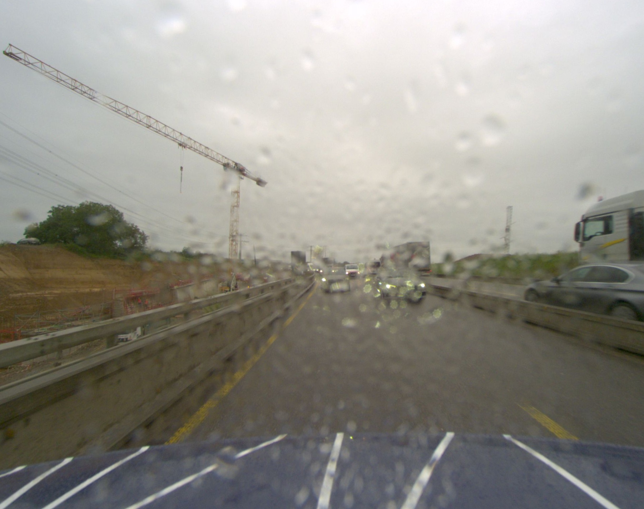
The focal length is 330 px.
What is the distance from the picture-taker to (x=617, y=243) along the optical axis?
9232mm

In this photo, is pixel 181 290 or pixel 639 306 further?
pixel 181 290

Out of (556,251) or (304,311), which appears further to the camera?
(556,251)

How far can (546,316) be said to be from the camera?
22.6 ft

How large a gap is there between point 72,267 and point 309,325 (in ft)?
293

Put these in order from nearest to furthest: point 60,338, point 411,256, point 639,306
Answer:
point 639,306, point 411,256, point 60,338

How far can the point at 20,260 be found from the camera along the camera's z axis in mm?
68365

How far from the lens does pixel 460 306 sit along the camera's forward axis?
12042 mm

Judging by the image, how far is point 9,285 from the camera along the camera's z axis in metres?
60.8

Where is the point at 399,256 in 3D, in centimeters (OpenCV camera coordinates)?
(977, 24, 3984)

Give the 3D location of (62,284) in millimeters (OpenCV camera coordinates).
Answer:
(-55467, 6622, 73366)

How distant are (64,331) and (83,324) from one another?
269cm

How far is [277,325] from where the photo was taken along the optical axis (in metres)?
9.42

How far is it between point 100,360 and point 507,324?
8688 millimetres

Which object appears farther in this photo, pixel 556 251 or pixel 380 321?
pixel 556 251

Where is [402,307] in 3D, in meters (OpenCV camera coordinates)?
(3.08, 2.04, 12.09)

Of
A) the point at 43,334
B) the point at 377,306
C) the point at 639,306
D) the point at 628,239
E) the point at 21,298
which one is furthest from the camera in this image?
the point at 21,298

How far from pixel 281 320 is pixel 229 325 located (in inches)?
183

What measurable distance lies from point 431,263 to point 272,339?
29.2m

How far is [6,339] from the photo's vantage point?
3776cm

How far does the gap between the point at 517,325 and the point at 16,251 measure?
305 ft

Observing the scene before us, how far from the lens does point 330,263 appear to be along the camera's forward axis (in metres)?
55.3

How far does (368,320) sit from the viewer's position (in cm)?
962
